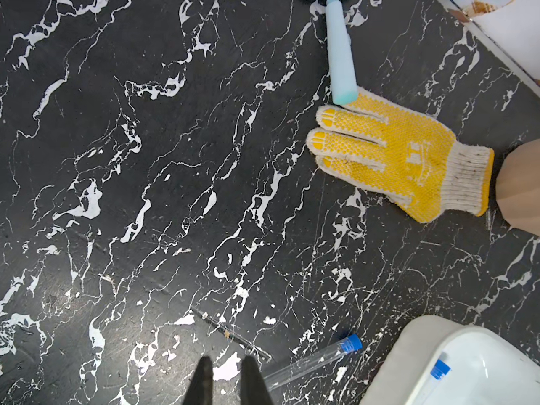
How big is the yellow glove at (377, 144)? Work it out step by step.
True size ≈ 23.6 cm
Edges: (317, 112), (487, 202)
Size in pixels = √((487 - 317)² + (202 - 112)²) = 192 px
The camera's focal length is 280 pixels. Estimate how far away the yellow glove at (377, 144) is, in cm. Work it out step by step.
Depth = focal length · true size / size in pixels = 280 · 23.6 / 192 = 34.4 cm
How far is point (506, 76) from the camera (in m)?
0.352
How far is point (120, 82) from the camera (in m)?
0.298
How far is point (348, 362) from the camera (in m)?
0.349
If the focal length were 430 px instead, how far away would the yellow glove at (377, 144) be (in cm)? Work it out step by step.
Depth = focal length · true size / size in pixels = 430 · 23.6 / 192 = 52.9 cm
